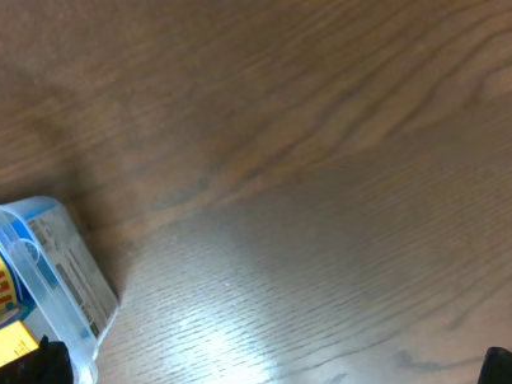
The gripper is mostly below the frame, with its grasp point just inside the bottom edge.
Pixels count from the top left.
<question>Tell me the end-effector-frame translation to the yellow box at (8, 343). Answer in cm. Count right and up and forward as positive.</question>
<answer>-16.2, -9.6, 12.3</answer>
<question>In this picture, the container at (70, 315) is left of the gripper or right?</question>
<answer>left</answer>
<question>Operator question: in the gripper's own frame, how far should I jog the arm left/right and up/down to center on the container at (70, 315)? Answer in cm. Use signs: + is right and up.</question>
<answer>-13.2, -9.0</answer>
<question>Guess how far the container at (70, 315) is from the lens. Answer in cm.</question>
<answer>26.3</answer>
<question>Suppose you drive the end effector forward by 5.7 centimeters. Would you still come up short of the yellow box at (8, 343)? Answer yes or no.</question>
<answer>yes</answer>
